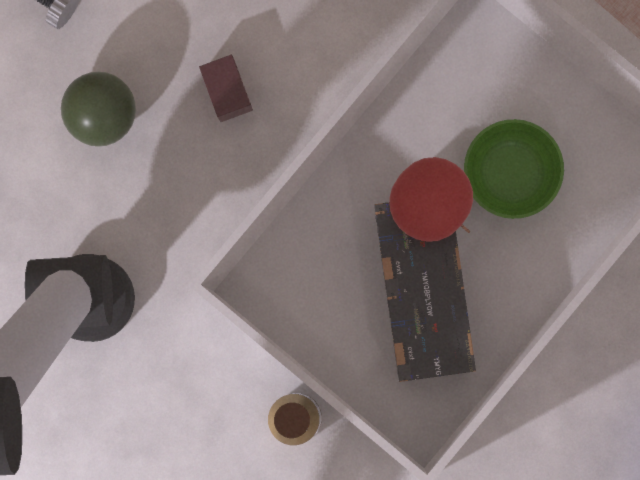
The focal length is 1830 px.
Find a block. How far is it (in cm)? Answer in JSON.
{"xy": [226, 88], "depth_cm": 163.0}
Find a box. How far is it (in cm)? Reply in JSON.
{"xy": [424, 302], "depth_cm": 158.1}
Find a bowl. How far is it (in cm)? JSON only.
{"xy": [514, 168], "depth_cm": 164.3}
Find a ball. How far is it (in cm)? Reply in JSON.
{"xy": [98, 109], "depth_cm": 160.1}
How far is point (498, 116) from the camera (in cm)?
165.1
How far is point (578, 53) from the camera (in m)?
1.605
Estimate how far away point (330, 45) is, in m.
1.665
